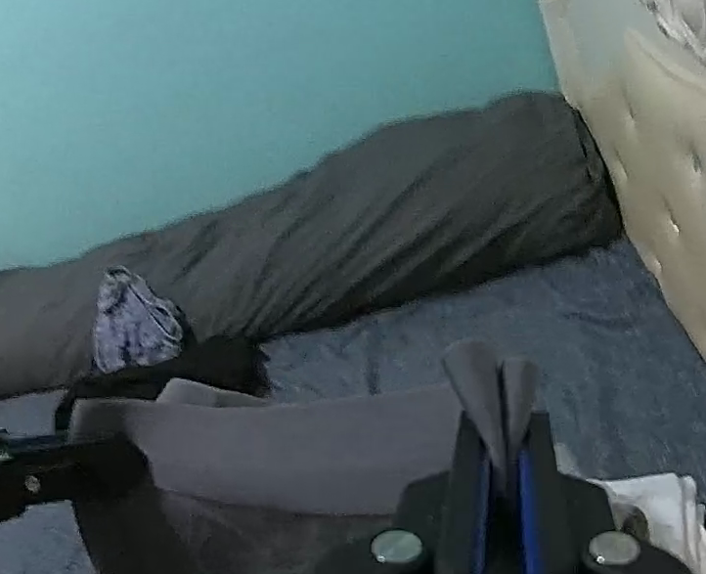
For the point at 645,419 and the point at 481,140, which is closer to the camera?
the point at 645,419

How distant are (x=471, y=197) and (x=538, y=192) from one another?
9.7 cm

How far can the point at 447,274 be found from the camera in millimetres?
910

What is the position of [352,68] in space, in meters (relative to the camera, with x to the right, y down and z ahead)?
(-0.015, -0.427, 1.151)

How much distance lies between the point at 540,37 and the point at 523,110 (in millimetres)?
271

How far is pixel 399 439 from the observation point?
0.140 metres

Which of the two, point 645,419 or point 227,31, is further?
point 227,31

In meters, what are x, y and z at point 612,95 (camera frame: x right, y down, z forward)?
(0.316, -0.244, 0.683)

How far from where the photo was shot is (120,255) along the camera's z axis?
3.929 feet

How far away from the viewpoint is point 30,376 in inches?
46.34

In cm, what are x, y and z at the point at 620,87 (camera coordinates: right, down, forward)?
(30.3, -23.6, 63.0)

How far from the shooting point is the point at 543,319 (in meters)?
0.772

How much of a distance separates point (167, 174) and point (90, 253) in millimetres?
246

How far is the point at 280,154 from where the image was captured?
125.3 centimetres

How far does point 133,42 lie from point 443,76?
2.232ft

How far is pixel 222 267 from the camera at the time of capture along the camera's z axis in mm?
1052

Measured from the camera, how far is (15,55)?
1.244m

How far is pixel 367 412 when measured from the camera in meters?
0.147

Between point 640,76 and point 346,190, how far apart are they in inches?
20.95

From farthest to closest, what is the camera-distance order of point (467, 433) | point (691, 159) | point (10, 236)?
point (10, 236) → point (691, 159) → point (467, 433)

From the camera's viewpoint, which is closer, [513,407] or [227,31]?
[513,407]

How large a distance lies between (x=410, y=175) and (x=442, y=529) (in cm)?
87.0

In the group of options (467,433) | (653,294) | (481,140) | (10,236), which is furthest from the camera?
(10,236)
